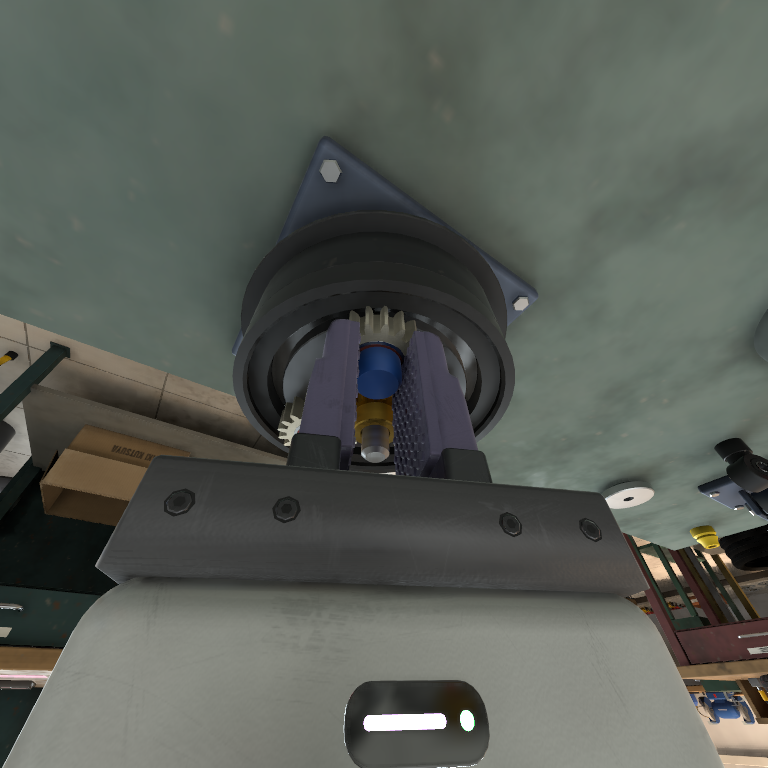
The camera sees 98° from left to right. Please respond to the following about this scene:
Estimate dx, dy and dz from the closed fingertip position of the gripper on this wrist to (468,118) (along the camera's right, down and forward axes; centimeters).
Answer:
(3.8, -10.5, 1.0)

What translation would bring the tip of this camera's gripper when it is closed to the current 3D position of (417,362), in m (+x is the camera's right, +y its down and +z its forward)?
(0.013, 0.001, -0.023)

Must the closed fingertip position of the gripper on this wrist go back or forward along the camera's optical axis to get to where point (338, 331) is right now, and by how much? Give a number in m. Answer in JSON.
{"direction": "back", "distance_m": 0.022}

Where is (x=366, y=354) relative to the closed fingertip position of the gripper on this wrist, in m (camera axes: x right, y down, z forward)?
(-0.004, -0.003, -0.007)

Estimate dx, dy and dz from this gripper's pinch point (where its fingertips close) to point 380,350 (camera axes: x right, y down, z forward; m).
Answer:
(0.001, -0.005, -0.006)

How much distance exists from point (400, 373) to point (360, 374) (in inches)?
0.59

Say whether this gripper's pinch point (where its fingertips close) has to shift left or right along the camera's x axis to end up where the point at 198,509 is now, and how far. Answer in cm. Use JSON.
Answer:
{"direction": "left", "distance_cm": 2.9}

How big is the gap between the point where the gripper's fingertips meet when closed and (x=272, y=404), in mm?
67

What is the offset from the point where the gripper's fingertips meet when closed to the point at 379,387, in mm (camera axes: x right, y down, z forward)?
(1, 9, -5)

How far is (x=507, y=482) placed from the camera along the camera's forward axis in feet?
1.216

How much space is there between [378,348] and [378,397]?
1.9 cm

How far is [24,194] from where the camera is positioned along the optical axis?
159 mm

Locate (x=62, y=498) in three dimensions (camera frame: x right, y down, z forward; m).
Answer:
(-1.252, 0.446, 1.298)

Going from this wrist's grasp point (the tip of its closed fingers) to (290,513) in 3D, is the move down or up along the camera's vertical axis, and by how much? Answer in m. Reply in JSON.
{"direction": "down", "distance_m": 0.031}

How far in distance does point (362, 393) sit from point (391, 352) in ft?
0.063

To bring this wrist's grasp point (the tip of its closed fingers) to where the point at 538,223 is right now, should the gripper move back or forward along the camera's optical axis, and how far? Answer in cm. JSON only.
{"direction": "forward", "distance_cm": 4.2}

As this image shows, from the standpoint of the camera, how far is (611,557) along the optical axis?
0.065 meters

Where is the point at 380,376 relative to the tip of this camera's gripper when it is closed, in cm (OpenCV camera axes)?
(0.1, 0.5, -0.9)

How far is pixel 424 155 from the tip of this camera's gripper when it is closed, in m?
0.100

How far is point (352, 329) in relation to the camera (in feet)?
0.367
